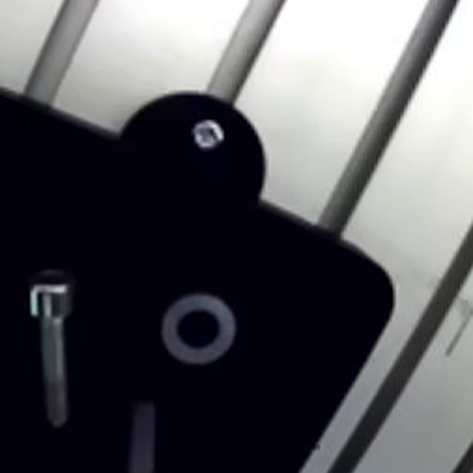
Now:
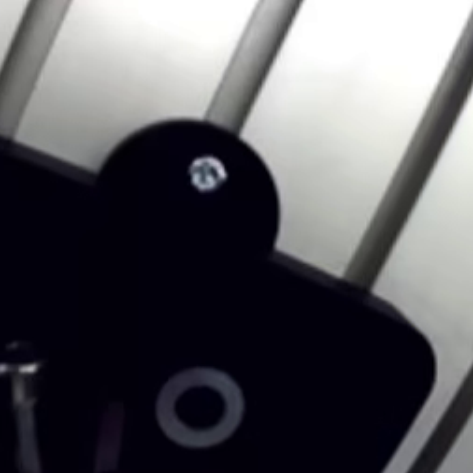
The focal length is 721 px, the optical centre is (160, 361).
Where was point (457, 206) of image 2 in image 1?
[412, 167]
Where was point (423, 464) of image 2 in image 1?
[389, 389]
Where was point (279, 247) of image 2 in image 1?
[264, 197]
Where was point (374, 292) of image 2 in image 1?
[344, 236]
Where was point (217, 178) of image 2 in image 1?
[216, 139]
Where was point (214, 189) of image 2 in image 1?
[213, 147]
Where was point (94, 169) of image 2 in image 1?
[117, 130]
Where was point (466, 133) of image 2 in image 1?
[420, 107]
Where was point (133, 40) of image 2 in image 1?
[150, 28]
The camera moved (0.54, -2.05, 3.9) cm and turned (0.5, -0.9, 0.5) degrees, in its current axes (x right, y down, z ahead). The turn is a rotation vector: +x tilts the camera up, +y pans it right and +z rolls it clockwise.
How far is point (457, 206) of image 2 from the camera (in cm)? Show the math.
Same point in image 1: (412, 167)
Lens distortion: too large to triangulate
Depth by eye ~ 17.6 cm
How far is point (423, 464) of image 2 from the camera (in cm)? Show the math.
Same point in image 1: (389, 389)
Lens distortion: too large to triangulate
Depth by eye ~ 21.0 cm
